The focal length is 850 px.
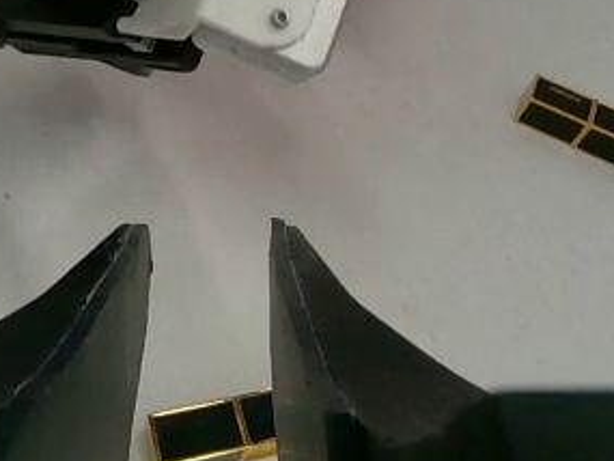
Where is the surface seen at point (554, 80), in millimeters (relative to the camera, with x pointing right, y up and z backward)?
(145, 88, -500)

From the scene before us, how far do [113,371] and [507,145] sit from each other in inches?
16.44

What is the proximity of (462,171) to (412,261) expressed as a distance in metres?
0.070

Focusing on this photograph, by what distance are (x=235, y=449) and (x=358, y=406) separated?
287 mm

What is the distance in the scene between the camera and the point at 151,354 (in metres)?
0.385

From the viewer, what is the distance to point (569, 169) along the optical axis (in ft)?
1.631

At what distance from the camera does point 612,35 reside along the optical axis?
1.862 feet

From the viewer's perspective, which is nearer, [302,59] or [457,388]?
[457,388]

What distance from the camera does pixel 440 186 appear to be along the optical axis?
0.470m

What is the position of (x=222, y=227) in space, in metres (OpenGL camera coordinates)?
(-0.043, 0.002, -0.427)

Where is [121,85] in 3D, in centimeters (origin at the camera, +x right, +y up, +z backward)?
(-10.3, 8.1, -45.9)

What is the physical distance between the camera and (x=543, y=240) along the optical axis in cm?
46.6

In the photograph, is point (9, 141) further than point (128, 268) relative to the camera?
Yes

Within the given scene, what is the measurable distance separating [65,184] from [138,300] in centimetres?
30.4

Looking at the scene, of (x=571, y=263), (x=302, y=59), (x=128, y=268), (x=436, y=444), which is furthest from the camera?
(x=571, y=263)

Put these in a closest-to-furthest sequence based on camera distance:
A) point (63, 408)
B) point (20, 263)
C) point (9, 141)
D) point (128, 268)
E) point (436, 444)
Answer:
point (436, 444)
point (63, 408)
point (128, 268)
point (20, 263)
point (9, 141)

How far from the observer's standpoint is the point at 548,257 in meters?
0.460

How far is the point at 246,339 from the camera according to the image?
15.70 inches

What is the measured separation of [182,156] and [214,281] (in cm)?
7.5

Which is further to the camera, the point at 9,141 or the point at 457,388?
the point at 9,141

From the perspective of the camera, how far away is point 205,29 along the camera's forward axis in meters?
0.251

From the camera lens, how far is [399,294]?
0.429 metres

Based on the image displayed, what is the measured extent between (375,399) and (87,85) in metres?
0.409
